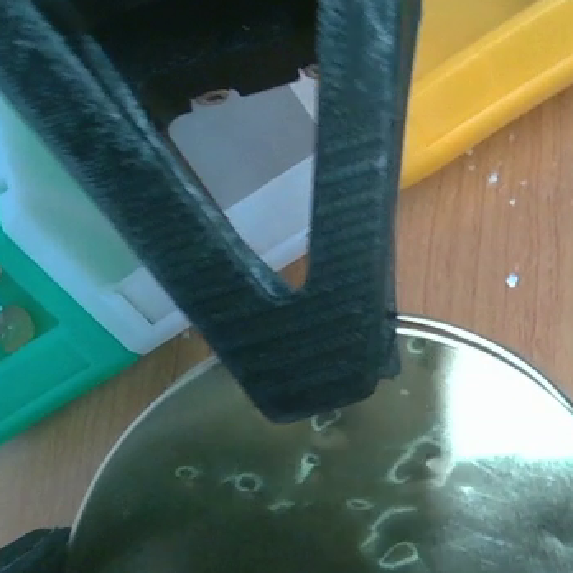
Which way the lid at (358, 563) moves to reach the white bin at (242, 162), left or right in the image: left.
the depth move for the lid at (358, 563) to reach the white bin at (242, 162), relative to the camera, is farther
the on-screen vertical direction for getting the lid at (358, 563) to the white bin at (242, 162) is up
